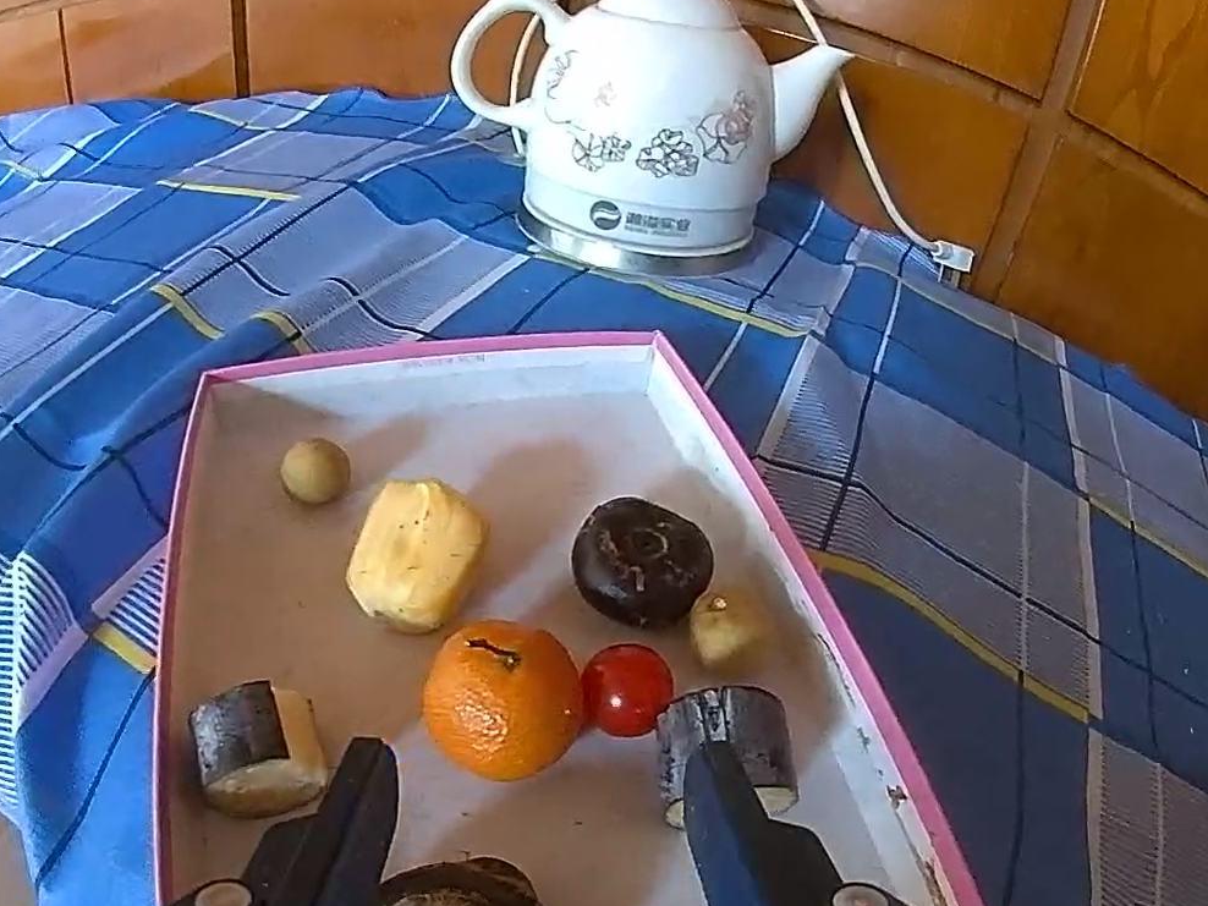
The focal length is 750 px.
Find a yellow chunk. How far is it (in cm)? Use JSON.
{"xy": [418, 554], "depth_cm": 21.5}
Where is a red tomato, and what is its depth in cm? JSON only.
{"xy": [626, 688], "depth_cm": 19.4}
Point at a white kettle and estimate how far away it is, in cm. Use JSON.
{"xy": [642, 124], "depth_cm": 34.5}
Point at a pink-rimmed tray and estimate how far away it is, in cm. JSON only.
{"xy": [825, 619], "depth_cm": 21.0}
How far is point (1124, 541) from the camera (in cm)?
30.4
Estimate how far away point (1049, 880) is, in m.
0.179
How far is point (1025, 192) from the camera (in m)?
0.423
